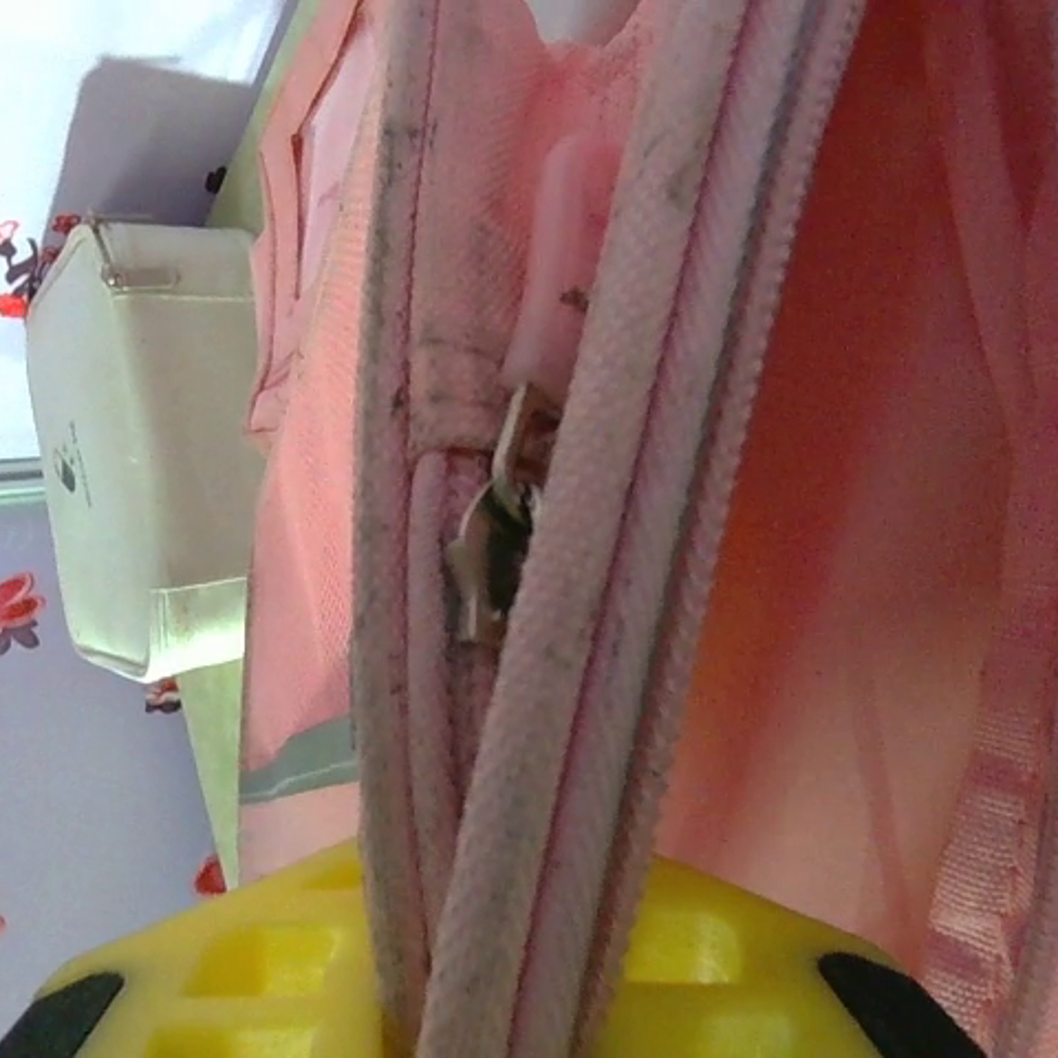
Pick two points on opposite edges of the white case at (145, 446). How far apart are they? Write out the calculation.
Real size ~ 24.3 cm
Opposite edges: (135, 226), (156, 677)
Apparent size = sqrt((156 - 135)**2 + (677 - 226)**2) = 451 px
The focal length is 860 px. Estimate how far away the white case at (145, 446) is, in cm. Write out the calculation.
Distance = focal length * real size / apparent size = 860 * 24.3 / 451 = 46.3 cm
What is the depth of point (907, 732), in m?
0.138
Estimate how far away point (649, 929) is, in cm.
7.0
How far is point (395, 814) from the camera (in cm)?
6.8
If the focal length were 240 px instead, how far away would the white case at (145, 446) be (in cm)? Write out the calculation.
Distance = focal length * real size / apparent size = 240 * 24.3 / 451 = 12.9 cm
